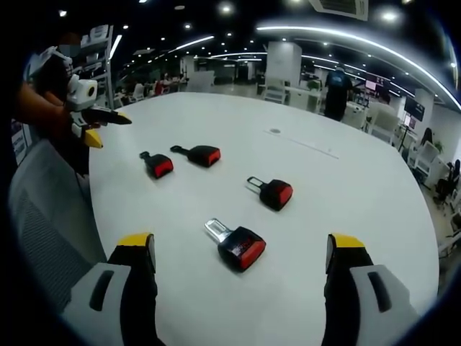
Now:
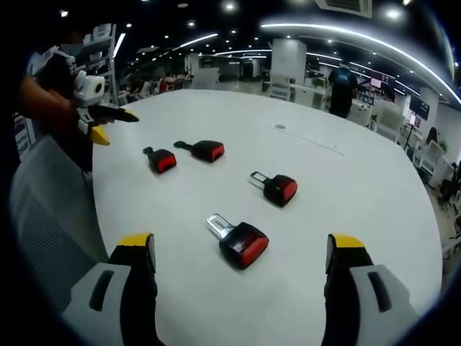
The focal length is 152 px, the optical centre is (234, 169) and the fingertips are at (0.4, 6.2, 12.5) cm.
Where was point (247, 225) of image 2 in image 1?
[244, 229]
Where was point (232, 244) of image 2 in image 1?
[230, 248]
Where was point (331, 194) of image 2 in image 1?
[326, 197]
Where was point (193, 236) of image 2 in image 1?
[191, 239]
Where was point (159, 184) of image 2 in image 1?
[156, 188]
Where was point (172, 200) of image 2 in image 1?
[170, 204]
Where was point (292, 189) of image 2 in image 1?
[287, 193]
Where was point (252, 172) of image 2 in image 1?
[248, 177]
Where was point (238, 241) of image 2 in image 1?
[236, 245]
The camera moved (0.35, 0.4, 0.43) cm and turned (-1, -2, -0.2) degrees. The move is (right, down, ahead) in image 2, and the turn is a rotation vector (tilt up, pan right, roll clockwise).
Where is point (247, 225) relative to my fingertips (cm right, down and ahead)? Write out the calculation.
In image 1: (244, 229)
Lens distortion: small
With the camera's turn undone = (244, 229) rotated by (1, 2, 0.2) degrees = (249, 226)
Parallax in x = 249 − 247 = 2 px, too small to triangulate
Depth by eye ≈ 18.6 cm
Right of the camera ≈ 1.6 cm
Down from the camera ≈ 7.1 cm
From the fingertips = (right, down, depth) − fingertips = (1.6, 7.1, 18.6) − (0.4, 6.2, 12.5) = (1.2, 0.9, 6.1) cm
Would closing now pinch that exact spot? no
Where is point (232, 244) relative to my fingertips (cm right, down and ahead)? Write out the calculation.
In image 1: (230, 248)
Lens distortion: small
With the camera's turn undone = (230, 248) rotated by (1, 2, 0.2) degrees = (235, 245)
Parallax in x = 235 − 232 = 3 px, too small to triangulate
Depth by eye ≈ 16.1 cm
Right of the camera ≈ -0.3 cm
Down from the camera ≈ 8.7 cm
From the fingertips = (right, down, depth) − fingertips = (-0.3, 8.7, 16.1) − (0.4, 6.2, 12.5) = (-0.7, 2.5, 3.6) cm
Would closing now pinch that exact spot? no
